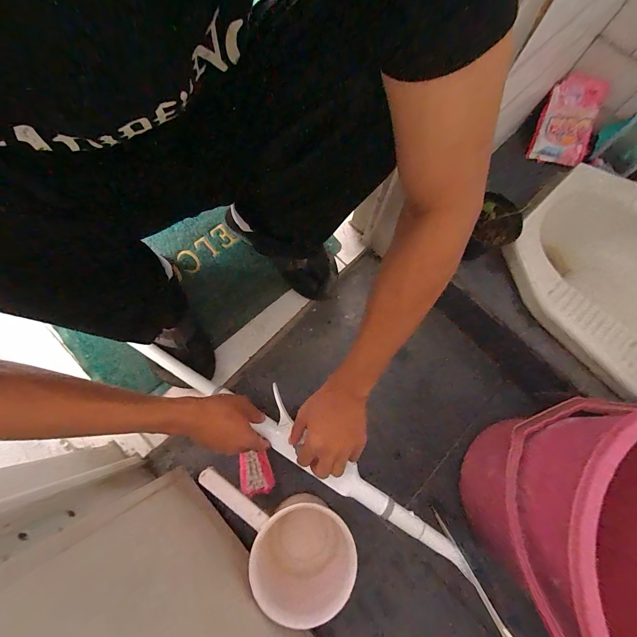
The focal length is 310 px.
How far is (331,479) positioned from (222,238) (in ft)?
1.604

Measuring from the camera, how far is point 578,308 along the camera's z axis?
0.517 metres

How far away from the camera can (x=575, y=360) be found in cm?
52.2

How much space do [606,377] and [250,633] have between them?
2.125 feet

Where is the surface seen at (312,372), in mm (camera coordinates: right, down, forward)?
(-13, 108, 611)

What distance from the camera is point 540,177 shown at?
636 millimetres

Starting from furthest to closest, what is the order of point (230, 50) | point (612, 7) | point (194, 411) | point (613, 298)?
point (613, 298) → point (612, 7) → point (194, 411) → point (230, 50)

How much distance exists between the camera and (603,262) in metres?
0.622

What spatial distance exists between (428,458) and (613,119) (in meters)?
0.718

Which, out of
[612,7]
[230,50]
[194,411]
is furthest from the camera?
[612,7]

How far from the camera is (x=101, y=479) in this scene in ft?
1.409

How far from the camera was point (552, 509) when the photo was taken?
346mm

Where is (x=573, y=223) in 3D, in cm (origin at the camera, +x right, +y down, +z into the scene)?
(52.9, -19.8, 64.0)

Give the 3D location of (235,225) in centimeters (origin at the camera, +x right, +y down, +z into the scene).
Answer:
(-16.7, -18.7, 61.7)

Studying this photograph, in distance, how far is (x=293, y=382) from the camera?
1.985 feet

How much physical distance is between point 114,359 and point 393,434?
53.4 centimetres

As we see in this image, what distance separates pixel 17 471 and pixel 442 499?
634 millimetres

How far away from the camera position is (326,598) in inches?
16.38

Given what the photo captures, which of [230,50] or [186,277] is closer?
[230,50]

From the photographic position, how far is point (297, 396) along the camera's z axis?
59.3 centimetres

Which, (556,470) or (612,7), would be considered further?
(612,7)

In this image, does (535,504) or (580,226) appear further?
(580,226)

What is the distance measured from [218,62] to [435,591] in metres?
0.770
